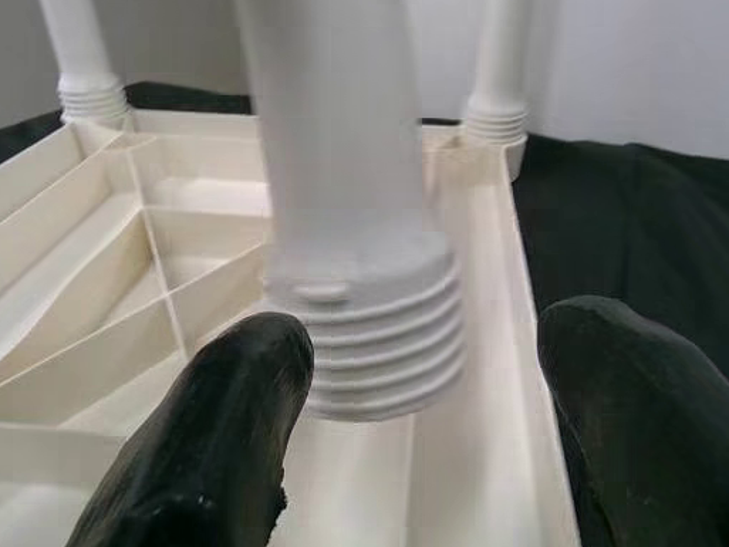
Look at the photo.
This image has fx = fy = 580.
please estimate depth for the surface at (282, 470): 8.0 centimeters
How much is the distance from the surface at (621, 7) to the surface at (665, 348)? 41.0 centimeters
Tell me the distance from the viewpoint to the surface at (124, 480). 6.1 centimeters
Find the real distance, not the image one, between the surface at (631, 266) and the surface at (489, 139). 13.1 centimeters
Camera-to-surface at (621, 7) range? 39.9 centimeters
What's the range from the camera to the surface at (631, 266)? 32.7 centimeters
